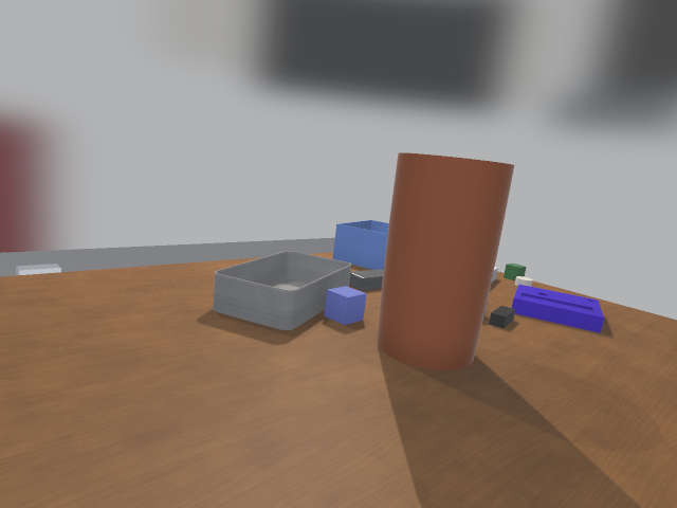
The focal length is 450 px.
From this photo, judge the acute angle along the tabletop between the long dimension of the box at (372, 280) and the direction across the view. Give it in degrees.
37
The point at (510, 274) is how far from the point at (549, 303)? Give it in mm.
260
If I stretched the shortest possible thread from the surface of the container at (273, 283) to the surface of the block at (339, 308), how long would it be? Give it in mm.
11
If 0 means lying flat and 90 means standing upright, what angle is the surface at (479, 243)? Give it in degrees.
89
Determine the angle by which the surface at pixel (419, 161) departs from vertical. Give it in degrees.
0
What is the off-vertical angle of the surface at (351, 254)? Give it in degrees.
0
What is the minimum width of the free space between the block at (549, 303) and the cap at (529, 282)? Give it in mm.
101
